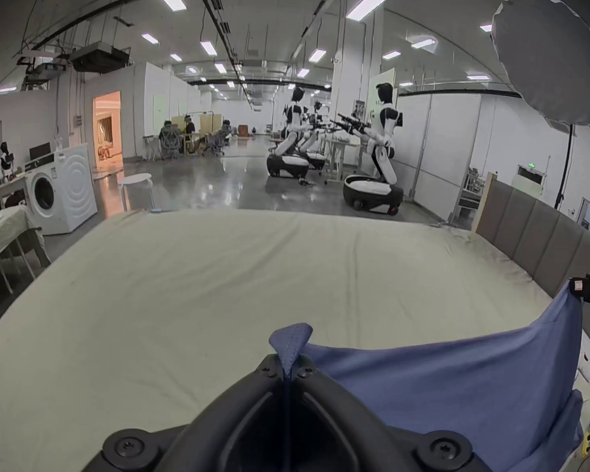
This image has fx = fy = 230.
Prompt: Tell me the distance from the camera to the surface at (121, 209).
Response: 7 feet

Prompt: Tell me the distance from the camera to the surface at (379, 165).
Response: 8 feet

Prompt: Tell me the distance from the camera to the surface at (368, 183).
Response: 8 feet

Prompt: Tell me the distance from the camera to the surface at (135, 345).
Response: 1 foot

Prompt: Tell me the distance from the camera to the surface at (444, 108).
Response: 8 feet

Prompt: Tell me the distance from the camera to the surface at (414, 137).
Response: 11 feet

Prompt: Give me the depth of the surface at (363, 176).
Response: 9 feet

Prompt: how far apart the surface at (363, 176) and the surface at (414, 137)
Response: 5 feet

